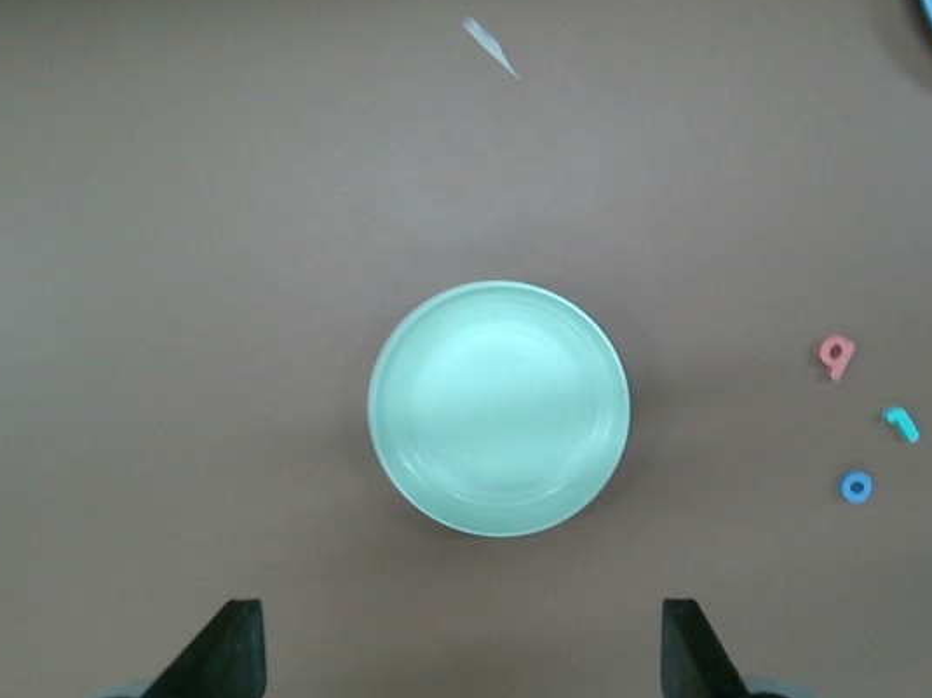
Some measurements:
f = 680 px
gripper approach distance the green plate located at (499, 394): 371 mm.
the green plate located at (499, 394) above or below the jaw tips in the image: Above.
